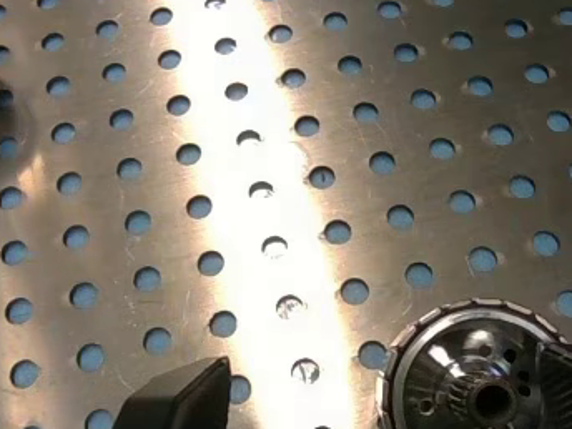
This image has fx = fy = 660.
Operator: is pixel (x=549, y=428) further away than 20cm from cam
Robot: No.
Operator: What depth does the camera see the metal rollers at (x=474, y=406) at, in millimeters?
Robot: 112
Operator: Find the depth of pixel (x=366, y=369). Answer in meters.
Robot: 0.139
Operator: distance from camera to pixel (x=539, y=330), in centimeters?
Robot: 11.8
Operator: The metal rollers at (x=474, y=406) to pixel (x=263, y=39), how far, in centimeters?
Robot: 12.0
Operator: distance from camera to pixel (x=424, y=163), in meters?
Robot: 0.164
